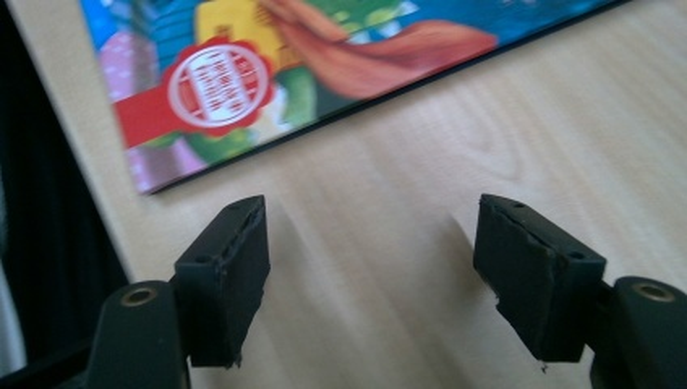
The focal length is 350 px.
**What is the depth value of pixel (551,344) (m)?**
0.063

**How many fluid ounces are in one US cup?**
8 fluid ounces

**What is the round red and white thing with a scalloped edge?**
A printed seal or badge

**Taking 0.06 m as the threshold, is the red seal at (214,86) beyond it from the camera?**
Yep.

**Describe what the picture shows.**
Two black gripper fingers are held open over a light wooden table, with the corner of a brightly illustrated flat item lying beyond them.

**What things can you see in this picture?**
Gripper fingers, a colorful picture book or board, a wooden table

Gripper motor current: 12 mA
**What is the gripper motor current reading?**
12 mA

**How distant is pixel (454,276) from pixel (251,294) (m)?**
0.061

